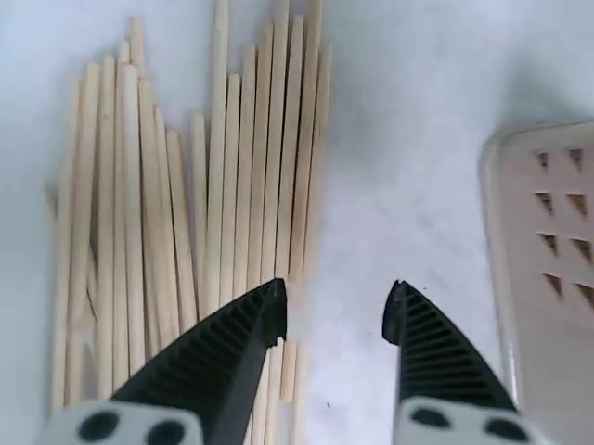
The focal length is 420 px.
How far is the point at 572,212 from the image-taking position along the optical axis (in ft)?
0.49

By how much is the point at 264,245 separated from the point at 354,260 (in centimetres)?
4.0

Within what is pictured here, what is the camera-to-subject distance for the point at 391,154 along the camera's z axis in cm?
18.2

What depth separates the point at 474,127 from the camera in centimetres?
18.6

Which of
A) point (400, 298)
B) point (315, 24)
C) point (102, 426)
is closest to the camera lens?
point (102, 426)

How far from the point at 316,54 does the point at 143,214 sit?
0.311ft

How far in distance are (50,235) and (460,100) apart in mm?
180

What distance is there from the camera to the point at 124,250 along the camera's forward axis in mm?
165

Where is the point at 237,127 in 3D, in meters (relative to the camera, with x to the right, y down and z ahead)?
(-0.028, -0.039, 0.170)

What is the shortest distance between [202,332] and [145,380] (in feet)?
0.07

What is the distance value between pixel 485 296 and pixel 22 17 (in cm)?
22.2

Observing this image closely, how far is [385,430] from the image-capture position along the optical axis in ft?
0.64

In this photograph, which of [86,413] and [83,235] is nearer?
[86,413]

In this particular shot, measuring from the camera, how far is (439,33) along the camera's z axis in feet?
0.59

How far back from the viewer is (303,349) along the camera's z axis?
0.605ft

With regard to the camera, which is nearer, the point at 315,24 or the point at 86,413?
the point at 86,413

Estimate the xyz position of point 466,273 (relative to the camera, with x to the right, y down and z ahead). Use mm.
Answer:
(73, 23, 192)

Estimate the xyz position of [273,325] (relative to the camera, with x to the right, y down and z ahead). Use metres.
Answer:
(-0.010, 0.031, 0.125)

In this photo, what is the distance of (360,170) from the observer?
181mm

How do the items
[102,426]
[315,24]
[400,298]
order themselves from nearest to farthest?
[102,426] < [400,298] < [315,24]

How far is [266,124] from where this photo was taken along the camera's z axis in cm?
17.2

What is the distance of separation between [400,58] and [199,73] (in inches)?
3.31

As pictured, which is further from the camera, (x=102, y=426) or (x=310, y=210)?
(x=310, y=210)
